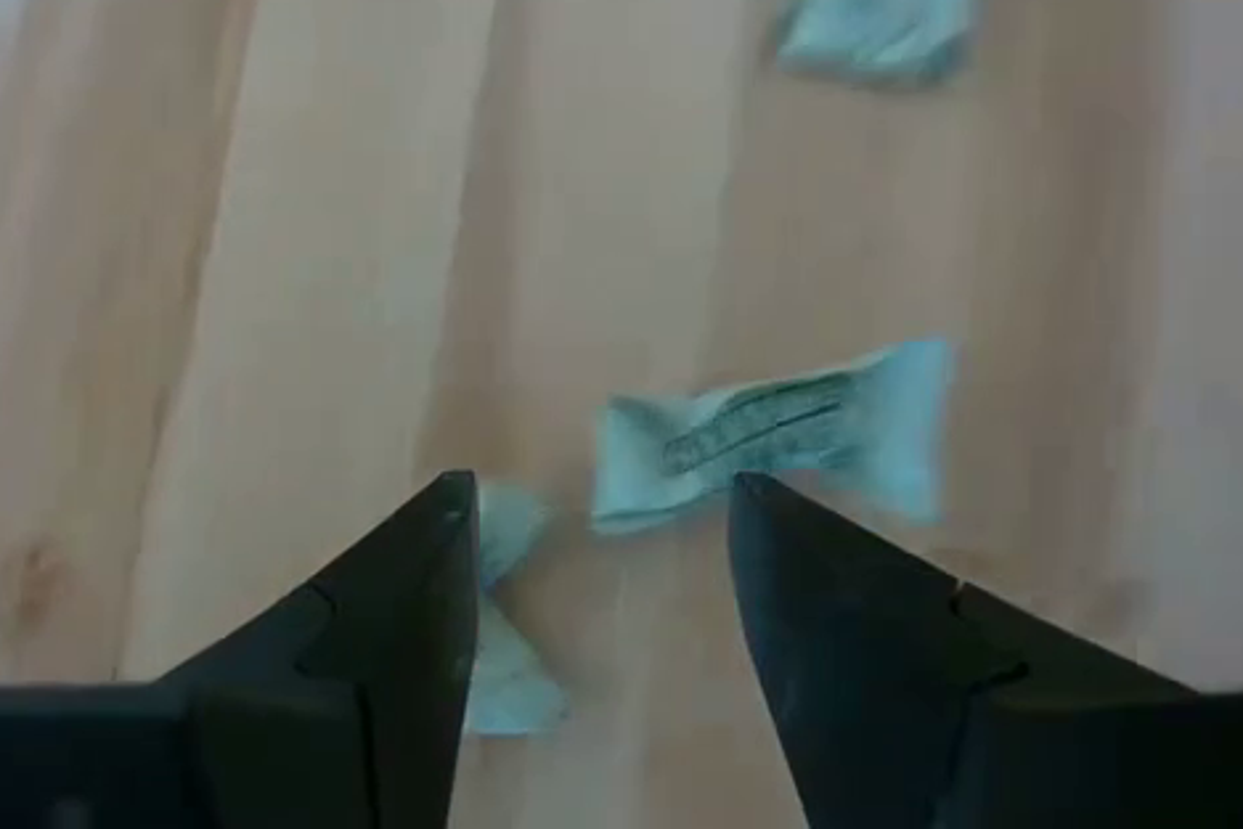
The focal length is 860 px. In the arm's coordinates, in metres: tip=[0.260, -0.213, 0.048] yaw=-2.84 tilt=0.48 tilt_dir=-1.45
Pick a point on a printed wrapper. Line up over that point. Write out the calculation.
Printed wrapper: pixel (775, 427)
Going straight down, the gripper lands at: (568, 498)
Gap right in the image: about 0.033 m
Gap up in the image: about 0.012 m
Image right, in the arm's axes = (cos(yaw), sin(yaw)) = (cos(-2.84), sin(-2.84)) = (-0.955, -0.297)
Image up, in the arm's axes = (-sin(yaw), cos(yaw)) = (0.297, -0.955)
Move = gap right * image right + gap up * image up = 0.033 * (-0.955, -0.297) + 0.012 * (0.297, -0.955) = (-0.028, -0.021) m
Goal = tip + move = (0.260, -0.213) + (-0.028, -0.021) = (0.232, -0.234) m
Length of the move = sqrt((-0.028)^2 + (-0.021)^2) = 0.035 m
Lined up already (within 0.02 m)? 0.035 >= 0.02, so no
